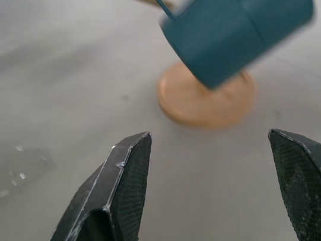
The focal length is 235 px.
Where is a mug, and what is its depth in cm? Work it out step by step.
Position in the image: (237, 24)
Opposite edges: (162, 29), (297, 29)
Span in pixels = 297 - 162 = 135 px
Actual span ≈ 10.9 cm
Distance = focal length · actual span / span in pixels = 235 · 10.9 / 135 = 19.0 cm
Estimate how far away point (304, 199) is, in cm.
7.3
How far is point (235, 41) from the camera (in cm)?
18.2
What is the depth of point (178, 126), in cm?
27.4
